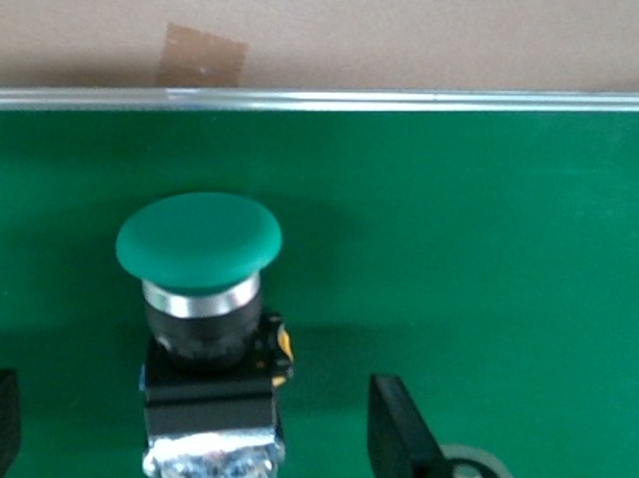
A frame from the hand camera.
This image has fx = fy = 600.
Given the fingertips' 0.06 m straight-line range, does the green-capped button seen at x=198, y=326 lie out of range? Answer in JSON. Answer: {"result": false}
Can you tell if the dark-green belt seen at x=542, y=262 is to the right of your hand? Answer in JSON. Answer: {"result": true}
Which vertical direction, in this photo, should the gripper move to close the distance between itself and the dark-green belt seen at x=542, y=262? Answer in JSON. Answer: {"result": "up"}
